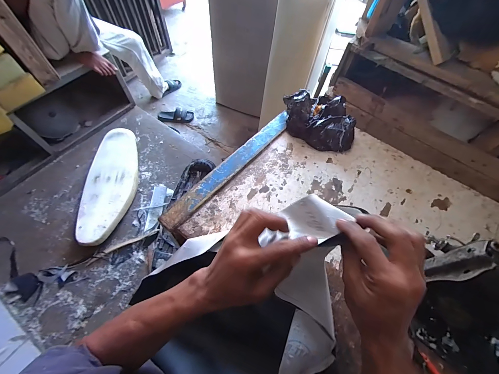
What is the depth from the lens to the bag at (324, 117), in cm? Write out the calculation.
Opposite edges: (286, 121), (356, 121)
Real span across the line of sight ≈ 20.0 cm
Span in the image = 356 - 286 = 70 px
Focal length ≈ 230 px
Distance = focal length * real span / span in the image = 230 * 20.0 / 70 = 65.7 cm
